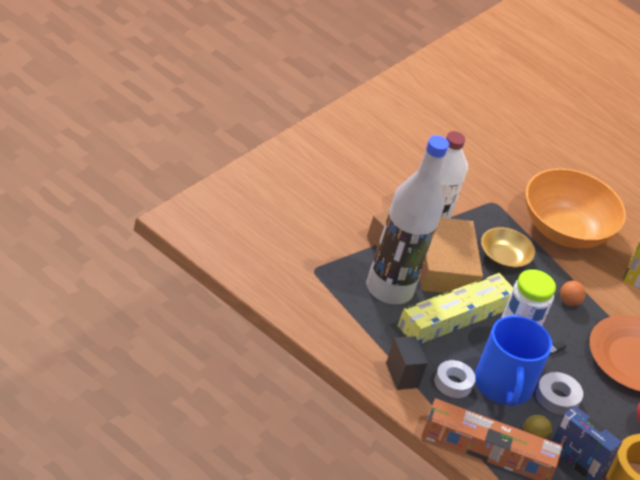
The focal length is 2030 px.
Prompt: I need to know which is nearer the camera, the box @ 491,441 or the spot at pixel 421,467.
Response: box @ 491,441

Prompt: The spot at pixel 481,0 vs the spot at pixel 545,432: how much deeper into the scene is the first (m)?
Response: 2.46

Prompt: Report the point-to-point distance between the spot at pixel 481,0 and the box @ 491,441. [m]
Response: 2.67

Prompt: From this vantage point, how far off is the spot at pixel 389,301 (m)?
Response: 3.12

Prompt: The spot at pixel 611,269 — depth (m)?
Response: 3.30

